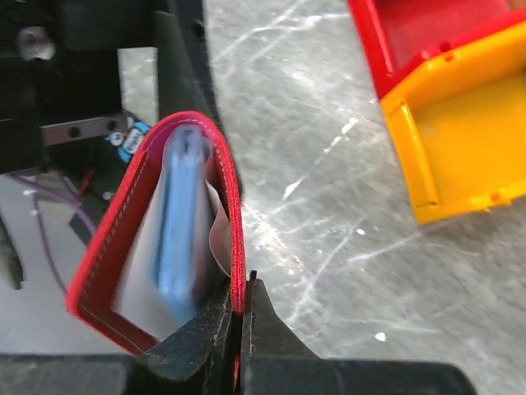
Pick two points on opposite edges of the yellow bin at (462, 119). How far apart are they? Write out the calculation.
True span ≈ 12.0 cm
Opposite edges: (467, 45), (525, 193)
Span in pixels = √((525 − 467)² + (193 − 45)²) = 159 px
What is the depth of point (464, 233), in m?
0.365
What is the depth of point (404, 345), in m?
0.382
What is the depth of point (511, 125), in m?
0.351
